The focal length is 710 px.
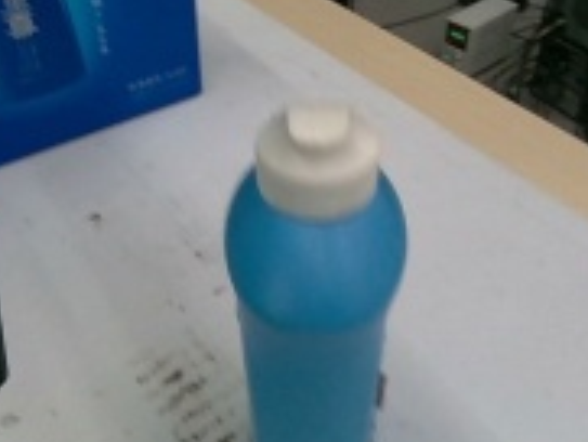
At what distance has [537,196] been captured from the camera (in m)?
0.458

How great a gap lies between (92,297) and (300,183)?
0.267 m

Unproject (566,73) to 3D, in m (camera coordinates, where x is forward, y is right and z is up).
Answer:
(1.652, 0.635, 0.345)

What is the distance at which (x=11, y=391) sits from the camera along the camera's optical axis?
346 mm

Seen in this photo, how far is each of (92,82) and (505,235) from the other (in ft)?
0.955

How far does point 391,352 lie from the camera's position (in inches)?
14.42

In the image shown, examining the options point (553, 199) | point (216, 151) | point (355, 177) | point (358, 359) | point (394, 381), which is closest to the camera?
point (355, 177)

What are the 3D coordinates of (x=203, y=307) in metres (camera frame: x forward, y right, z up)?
(0.389, -0.050, -0.047)

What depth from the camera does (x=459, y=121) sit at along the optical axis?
0.546 metres

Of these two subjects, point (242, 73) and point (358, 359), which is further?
point (242, 73)

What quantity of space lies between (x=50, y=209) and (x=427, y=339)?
0.247 m

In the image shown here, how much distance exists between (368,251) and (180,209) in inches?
11.58

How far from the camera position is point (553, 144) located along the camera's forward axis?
525 millimetres

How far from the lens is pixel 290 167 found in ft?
0.519

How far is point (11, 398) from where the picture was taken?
0.344 meters

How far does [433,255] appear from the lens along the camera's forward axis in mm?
420

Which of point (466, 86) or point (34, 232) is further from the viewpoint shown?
point (466, 86)

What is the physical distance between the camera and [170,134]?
1.665 feet

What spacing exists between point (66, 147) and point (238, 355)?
223mm

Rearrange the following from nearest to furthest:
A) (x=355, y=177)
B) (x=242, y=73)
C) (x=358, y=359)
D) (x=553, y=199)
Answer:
(x=355, y=177) → (x=358, y=359) → (x=553, y=199) → (x=242, y=73)

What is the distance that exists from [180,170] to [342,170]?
1.092ft

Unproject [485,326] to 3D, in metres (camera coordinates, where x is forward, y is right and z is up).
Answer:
(0.380, 0.102, -0.056)

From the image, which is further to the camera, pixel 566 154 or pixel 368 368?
pixel 566 154
